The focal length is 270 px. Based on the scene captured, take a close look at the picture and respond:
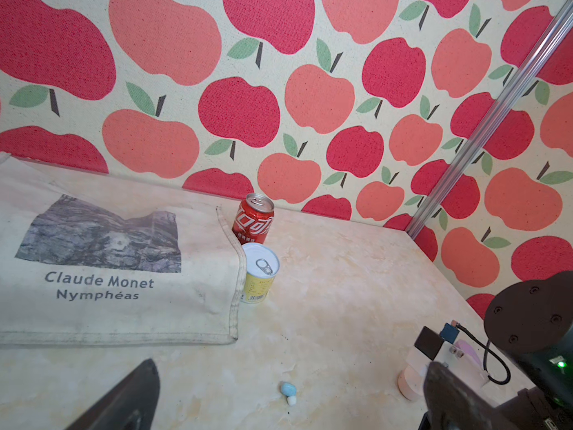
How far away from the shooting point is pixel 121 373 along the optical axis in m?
0.310

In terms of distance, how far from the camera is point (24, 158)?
0.535 metres

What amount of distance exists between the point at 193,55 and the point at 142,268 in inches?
15.92

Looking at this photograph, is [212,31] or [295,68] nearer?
[212,31]

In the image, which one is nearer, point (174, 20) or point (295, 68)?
point (174, 20)

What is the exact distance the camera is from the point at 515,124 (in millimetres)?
774

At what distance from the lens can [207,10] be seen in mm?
508

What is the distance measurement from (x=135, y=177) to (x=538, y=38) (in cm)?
109.1

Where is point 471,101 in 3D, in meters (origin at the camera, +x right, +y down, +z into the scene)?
(0.541, -0.308, 0.792)

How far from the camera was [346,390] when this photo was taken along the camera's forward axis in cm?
40.1

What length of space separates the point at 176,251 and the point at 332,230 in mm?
475

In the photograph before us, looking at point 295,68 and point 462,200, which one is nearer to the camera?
point 295,68

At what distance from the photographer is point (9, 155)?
41.3 cm

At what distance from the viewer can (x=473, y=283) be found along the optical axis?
80.7cm

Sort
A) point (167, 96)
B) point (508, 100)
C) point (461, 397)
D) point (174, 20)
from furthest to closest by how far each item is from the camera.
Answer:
point (508, 100) → point (167, 96) → point (174, 20) → point (461, 397)

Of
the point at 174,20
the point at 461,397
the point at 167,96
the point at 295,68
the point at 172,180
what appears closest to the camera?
the point at 461,397

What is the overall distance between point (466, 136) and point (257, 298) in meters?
0.820

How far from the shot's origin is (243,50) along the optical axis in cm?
56.1

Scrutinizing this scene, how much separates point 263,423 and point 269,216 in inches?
10.99

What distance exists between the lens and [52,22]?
0.453 meters

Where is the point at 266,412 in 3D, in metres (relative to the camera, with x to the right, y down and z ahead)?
(-0.024, 0.229, 0.338)

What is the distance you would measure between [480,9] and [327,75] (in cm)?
40.8

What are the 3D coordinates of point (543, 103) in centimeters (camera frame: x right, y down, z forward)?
(68.5, -27.6, 72.0)
